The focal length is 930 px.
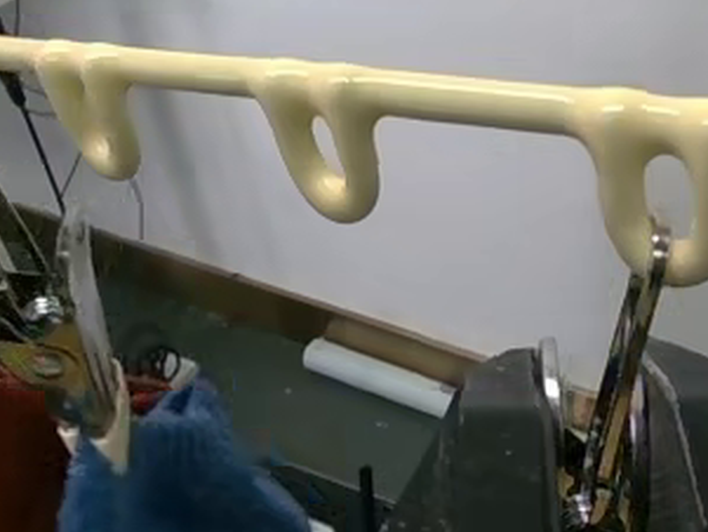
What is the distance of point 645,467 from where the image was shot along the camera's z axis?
0.089 metres

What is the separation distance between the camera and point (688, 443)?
0.240 feet

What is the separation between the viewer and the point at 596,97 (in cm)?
9.0

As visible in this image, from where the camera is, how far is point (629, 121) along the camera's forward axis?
3.42 inches

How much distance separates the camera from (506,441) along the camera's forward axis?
3.00 inches
